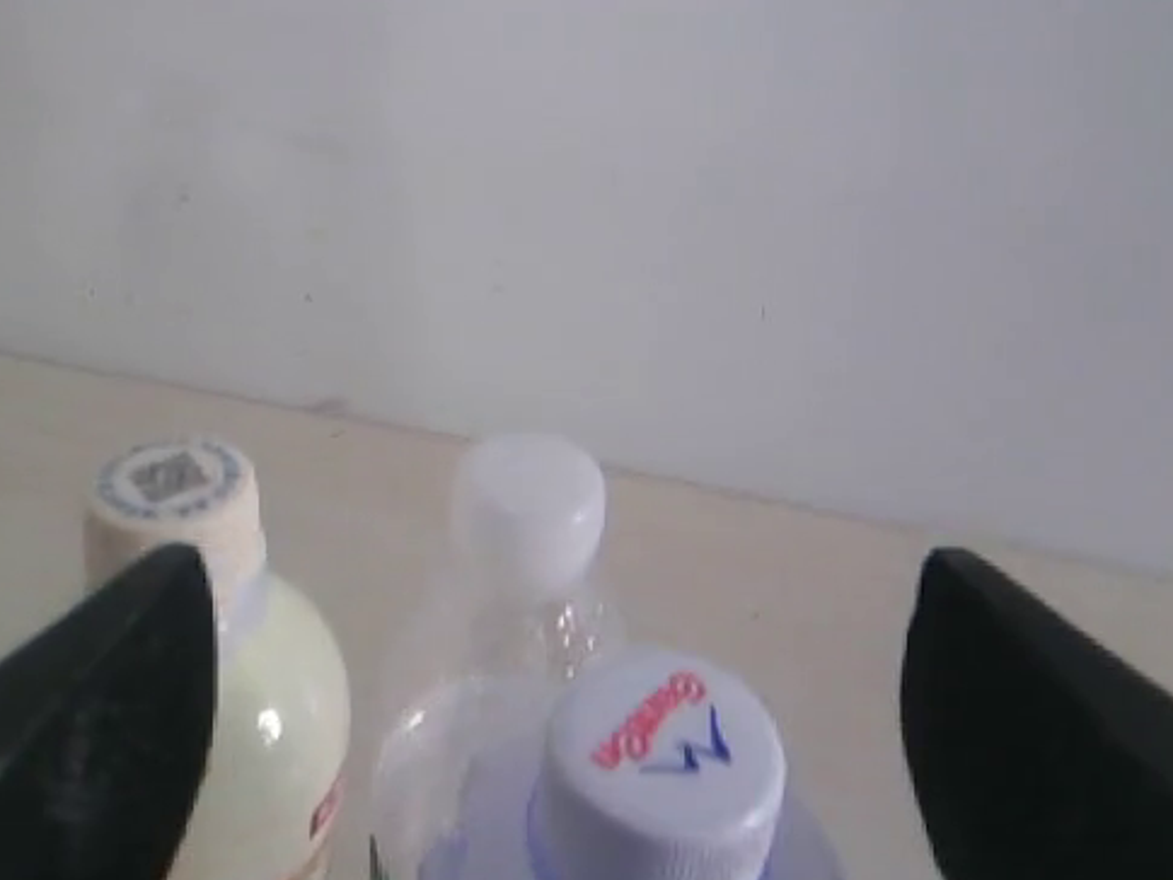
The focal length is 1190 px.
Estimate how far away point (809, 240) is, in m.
0.535
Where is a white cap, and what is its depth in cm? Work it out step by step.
Pixel: (659, 801)
Edges: (542, 769), (776, 820)
Span in pixels = sqrt((776 - 542)^2 + (820 - 769)^2) = 239 px
Actual span ≈ 3.0 cm
Distance from the camera = focal length * actual span / span in pixels = 1190 * 3.0 / 239 = 14.9 cm
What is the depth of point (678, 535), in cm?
57.2
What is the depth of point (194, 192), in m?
0.581
